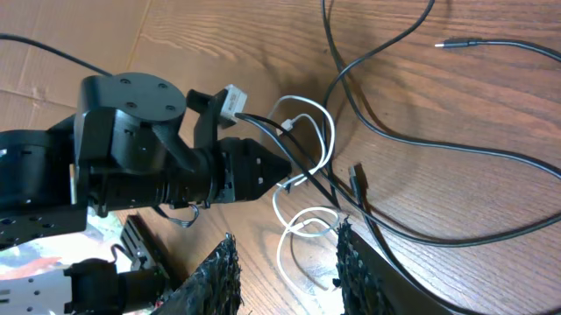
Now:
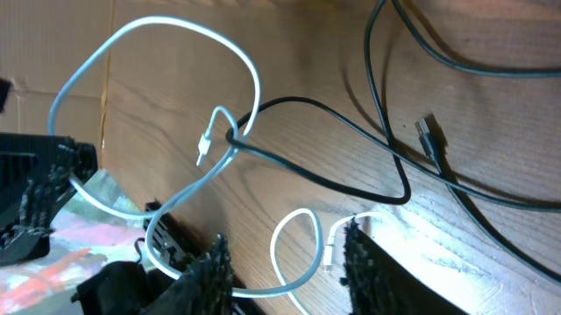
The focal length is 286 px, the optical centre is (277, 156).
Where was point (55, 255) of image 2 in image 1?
[25, 258]
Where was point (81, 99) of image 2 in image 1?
hidden
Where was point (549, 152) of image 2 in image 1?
[428, 198]
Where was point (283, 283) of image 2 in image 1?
hidden
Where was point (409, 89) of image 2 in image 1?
[347, 143]
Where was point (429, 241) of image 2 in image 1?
hidden
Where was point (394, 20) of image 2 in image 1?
[343, 92]
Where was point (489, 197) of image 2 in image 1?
[391, 228]
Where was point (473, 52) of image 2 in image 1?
[389, 123]
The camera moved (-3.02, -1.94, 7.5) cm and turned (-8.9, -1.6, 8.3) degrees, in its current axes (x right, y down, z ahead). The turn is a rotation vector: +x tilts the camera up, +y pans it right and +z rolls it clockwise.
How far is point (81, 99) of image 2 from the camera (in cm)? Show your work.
Match in image 1: hidden, so can't triangulate
Estimated depth: about 74.3 cm
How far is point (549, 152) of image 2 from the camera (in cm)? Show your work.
Match in image 1: (428, 198)
Lens distortion: small
With the camera's turn undone = (428, 198) rotated by (8.9, 1.6, -8.3) degrees = (439, 131)
Shift in x = 439 - 549 = -110 px
Pixels from centre = 439 - 277 = 162 px
Depth = (focal length * move right - pixels from centre * move ahead) / shift = (286 * (-3.02) - 162 * 7.5) / (-110) = (-863.72 - 1215) / (-110) = -2078.72 / (-110) = 18.9 cm
